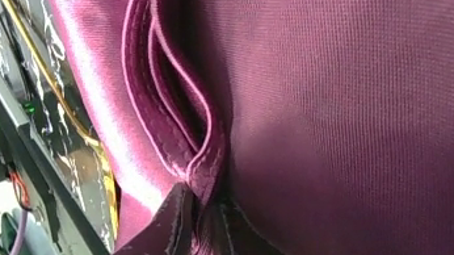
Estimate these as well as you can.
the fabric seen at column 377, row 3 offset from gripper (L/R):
right 0.027 meters
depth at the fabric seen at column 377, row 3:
0.077 meters
